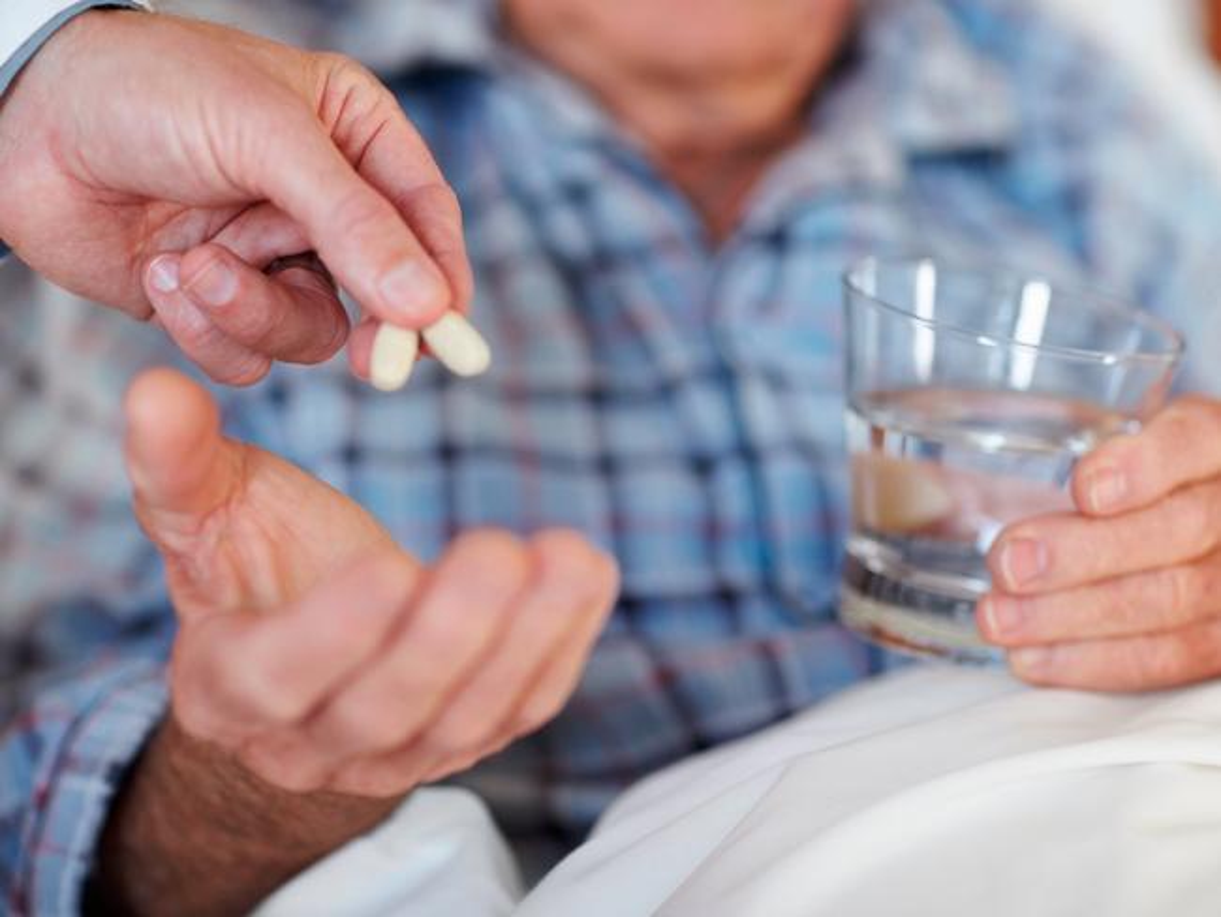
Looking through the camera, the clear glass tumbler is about 58 cm away.
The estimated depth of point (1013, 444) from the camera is 57 cm.
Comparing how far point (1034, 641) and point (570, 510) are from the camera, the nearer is point (1034, 641).
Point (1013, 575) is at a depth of 52 cm.
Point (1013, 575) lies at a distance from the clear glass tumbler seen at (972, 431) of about 7 cm.
